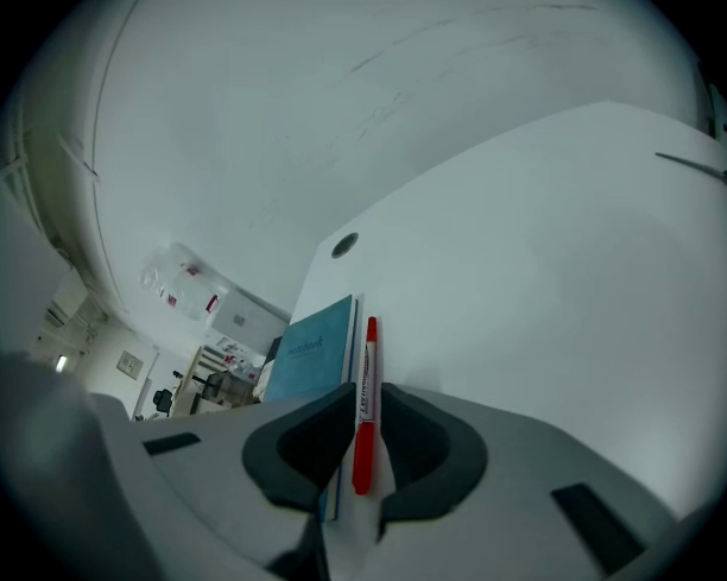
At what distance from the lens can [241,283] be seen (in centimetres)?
93.9

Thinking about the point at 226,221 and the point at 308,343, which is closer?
the point at 308,343

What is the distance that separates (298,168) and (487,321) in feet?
2.172

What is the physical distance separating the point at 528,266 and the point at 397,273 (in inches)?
5.08

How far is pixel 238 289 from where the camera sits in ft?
3.187

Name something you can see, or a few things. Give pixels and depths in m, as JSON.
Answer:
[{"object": "red pen", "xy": [364, 433], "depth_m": 0.111}]

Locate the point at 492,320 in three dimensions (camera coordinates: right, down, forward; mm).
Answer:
(91, 21, 110)

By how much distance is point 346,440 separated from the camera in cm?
8.6

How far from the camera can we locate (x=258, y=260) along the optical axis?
0.812m

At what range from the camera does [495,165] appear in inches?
8.01

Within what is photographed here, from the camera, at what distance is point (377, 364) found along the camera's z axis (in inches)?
5.86

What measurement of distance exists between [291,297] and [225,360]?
1.234 metres

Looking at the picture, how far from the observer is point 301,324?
0.811 ft

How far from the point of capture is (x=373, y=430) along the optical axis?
0.369 ft

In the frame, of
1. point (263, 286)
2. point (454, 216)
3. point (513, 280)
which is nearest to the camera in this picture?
point (513, 280)

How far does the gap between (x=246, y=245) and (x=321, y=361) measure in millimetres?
818

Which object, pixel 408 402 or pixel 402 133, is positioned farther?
pixel 402 133

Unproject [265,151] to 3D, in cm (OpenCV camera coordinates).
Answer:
(-32.4, -46.3, 46.7)
